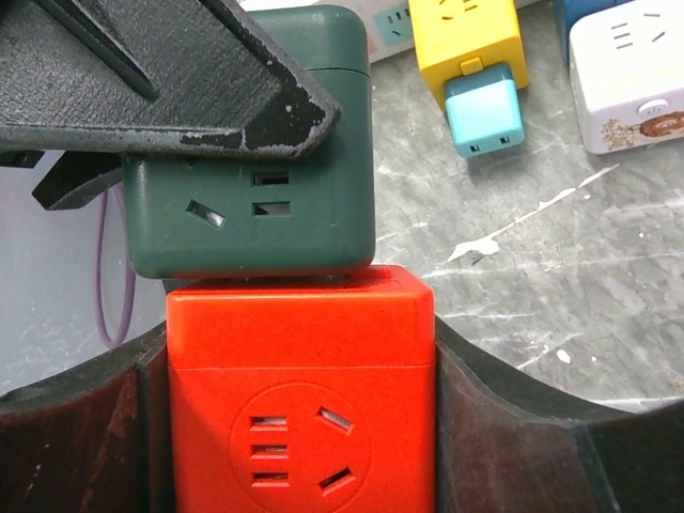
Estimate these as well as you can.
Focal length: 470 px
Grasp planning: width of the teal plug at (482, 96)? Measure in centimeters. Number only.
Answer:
4.0
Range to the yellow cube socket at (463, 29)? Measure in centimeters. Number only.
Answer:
27.1
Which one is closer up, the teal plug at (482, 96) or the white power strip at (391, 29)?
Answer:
teal plug
